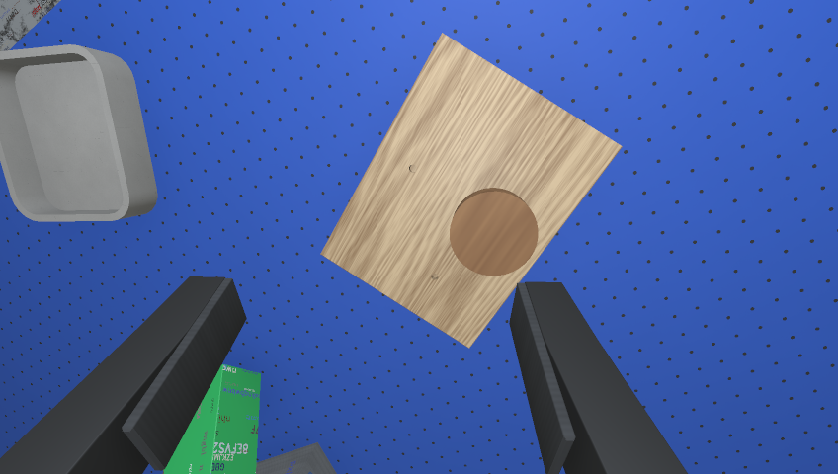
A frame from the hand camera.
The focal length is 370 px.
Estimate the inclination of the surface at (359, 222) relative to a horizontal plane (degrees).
0
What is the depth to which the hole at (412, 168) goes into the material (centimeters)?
0.3
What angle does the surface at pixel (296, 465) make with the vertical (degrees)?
0
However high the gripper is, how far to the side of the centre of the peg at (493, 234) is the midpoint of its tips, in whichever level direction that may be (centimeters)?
3.4
